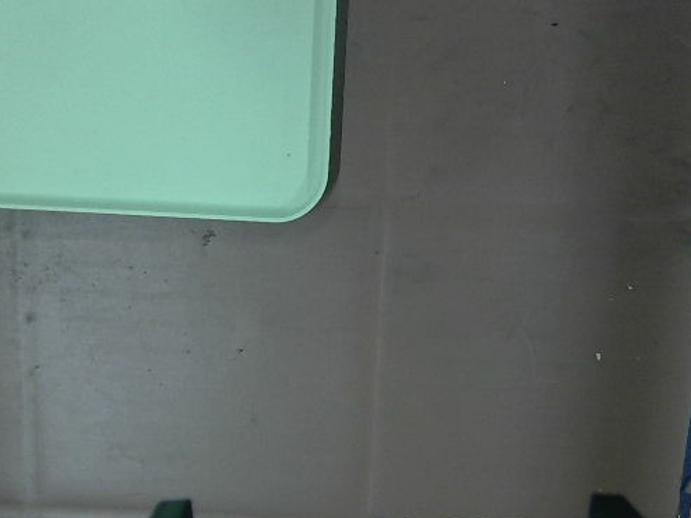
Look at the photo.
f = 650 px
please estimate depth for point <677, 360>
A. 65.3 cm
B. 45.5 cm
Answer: B
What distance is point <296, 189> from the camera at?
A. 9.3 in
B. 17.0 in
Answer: B
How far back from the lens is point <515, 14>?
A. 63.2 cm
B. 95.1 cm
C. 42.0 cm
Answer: C
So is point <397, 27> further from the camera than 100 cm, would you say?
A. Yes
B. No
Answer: B
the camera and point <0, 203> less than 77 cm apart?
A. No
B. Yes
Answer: B
